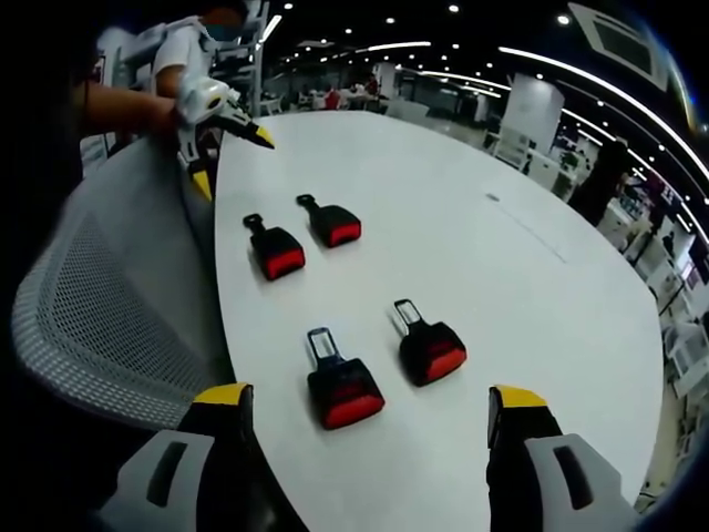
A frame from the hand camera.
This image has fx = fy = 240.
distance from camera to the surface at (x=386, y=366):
20 centimeters
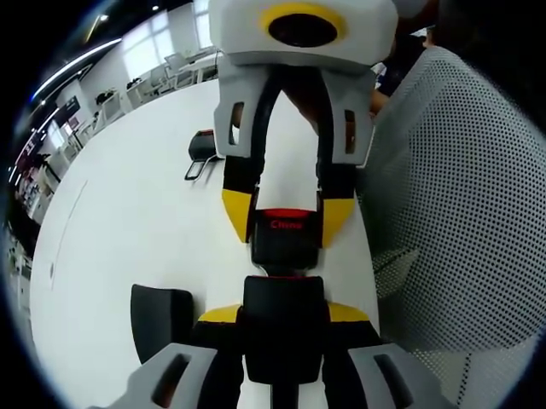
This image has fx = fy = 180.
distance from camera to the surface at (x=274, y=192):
19 centimeters
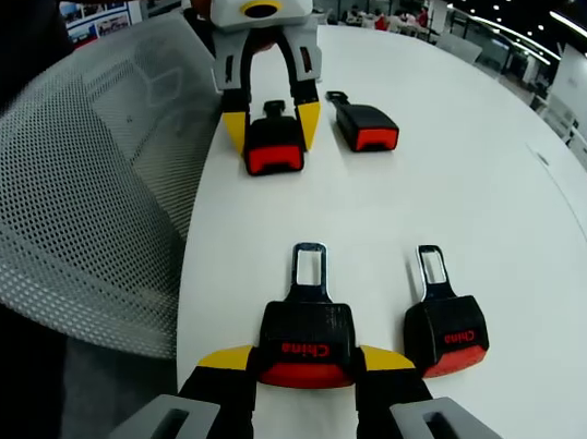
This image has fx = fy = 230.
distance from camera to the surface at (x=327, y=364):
9 centimeters
